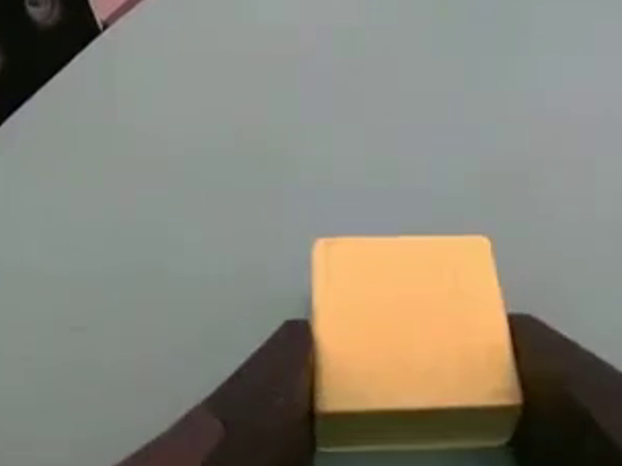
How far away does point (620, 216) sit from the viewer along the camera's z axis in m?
0.130

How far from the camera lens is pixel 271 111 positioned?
0.497ft

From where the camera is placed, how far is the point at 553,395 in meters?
0.080

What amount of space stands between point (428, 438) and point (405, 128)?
0.073 meters

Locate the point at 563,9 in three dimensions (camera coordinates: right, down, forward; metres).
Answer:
(0.068, -0.060, 0.175)

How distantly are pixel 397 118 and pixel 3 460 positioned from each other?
0.333 feet

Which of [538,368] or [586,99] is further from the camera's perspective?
[586,99]

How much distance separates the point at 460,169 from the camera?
0.139 metres

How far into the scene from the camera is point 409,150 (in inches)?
5.62

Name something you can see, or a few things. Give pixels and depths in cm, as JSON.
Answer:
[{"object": "yellow-green block", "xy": [409, 329], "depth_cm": 9.8}]

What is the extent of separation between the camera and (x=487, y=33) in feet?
0.553

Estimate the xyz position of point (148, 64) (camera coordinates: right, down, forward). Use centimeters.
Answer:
(-3.9, -4.1, 16.3)

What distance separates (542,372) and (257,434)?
4.0cm

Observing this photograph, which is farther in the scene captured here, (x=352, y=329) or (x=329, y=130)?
(x=329, y=130)

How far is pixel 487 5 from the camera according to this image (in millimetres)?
176

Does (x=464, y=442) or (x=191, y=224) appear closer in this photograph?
(x=464, y=442)

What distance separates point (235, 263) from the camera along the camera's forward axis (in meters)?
0.125

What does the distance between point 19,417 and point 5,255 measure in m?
0.034
